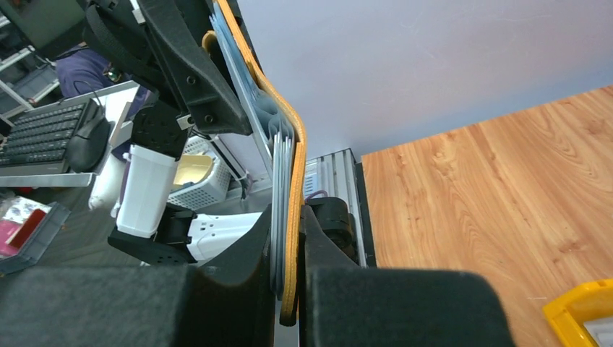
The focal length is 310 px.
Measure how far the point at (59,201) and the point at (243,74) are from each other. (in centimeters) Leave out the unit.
427.7
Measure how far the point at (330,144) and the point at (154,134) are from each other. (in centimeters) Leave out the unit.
51.0
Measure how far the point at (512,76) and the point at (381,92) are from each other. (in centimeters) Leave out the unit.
26.8
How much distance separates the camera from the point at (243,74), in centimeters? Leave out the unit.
12.7
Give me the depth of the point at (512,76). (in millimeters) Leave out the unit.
642
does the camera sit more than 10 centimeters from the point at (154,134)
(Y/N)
Y
